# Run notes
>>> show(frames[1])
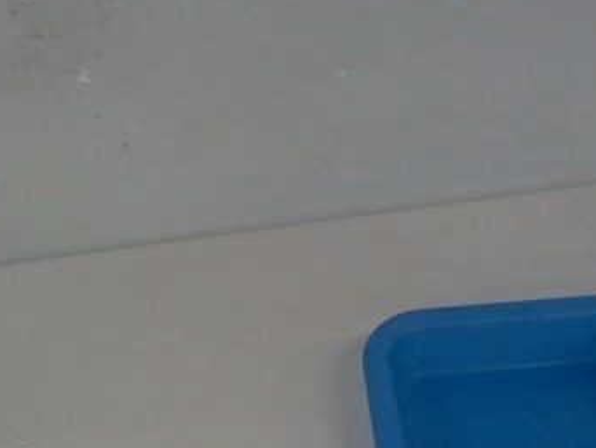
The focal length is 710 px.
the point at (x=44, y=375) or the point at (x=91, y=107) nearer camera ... The point at (x=44, y=375)
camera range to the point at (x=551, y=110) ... 51 centimeters
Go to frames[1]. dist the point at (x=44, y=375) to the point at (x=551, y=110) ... 38 centimeters
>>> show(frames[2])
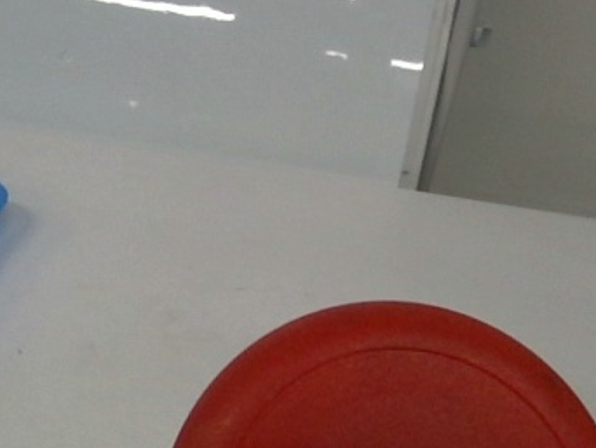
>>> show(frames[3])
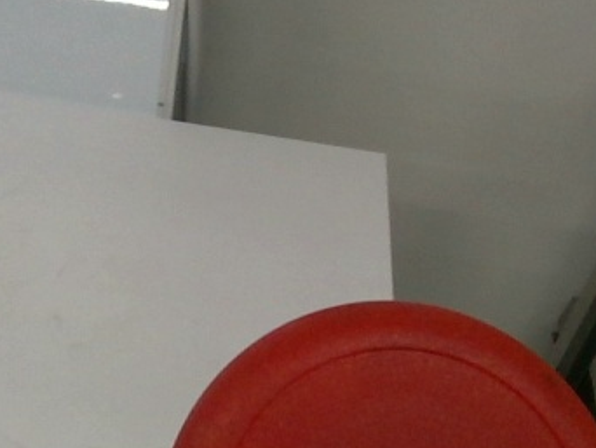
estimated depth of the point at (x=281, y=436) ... 6 centimeters
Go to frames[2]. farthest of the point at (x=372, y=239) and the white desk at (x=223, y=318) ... The point at (x=372, y=239)
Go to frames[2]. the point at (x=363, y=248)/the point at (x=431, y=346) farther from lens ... The point at (x=363, y=248)
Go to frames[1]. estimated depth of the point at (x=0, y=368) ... 41 centimeters
